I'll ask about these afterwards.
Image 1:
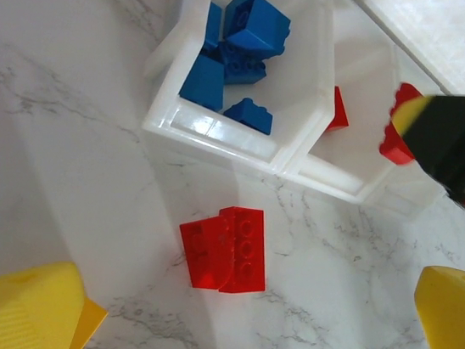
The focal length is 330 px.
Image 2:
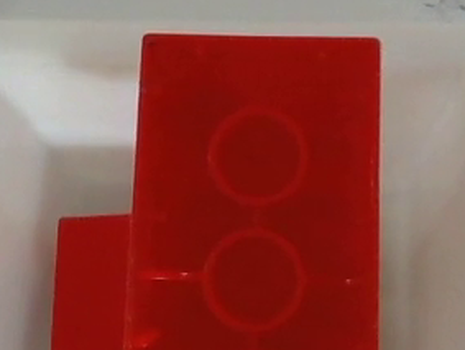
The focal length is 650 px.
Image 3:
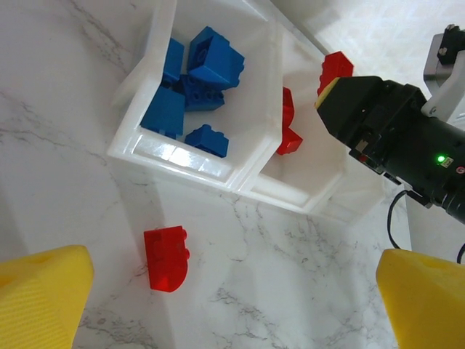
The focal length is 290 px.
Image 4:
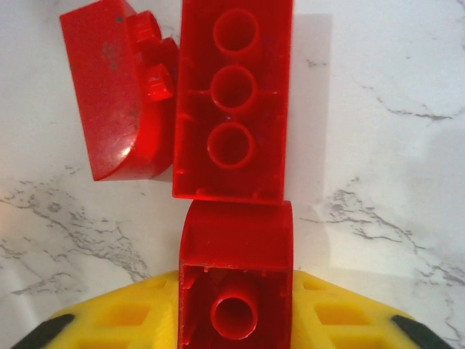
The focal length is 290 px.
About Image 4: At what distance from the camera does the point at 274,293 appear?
Approximately 8.2 cm
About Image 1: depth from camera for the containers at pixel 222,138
Approximately 24.3 cm
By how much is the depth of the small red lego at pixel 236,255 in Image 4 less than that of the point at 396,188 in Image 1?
34.9 cm
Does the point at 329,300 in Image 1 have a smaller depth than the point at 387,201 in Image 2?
No
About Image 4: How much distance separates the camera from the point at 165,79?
Approximately 7.9 cm
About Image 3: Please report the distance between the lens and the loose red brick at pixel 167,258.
Approximately 21.5 cm
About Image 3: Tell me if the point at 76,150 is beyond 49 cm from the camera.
No
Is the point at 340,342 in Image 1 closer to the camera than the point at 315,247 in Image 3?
Yes
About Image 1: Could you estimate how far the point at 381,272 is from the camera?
Approximately 39.7 cm
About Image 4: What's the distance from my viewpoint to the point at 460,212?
Approximately 8.9 cm
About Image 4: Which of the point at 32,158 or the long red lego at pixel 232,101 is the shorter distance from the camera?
The long red lego at pixel 232,101
